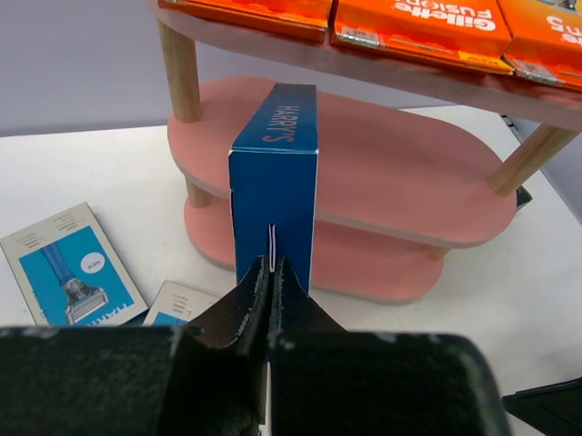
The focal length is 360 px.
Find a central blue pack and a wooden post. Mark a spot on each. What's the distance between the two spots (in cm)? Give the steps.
Central blue pack: pixel (275, 149), depth ≈ 13.4 cm
Wooden post: pixel (178, 49), depth ≈ 31.0 cm
Gap in the image plane ≈ 15.4 cm
Depth gap = 31.0 − 13.4 = 17.6 cm
Distance = √(gap in the image plane² + depth gap²) = √(15.4² + 17.6²) = 23.4 cm
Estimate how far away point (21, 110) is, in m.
0.555
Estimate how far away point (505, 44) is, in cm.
19.9
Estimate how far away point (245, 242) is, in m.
0.158
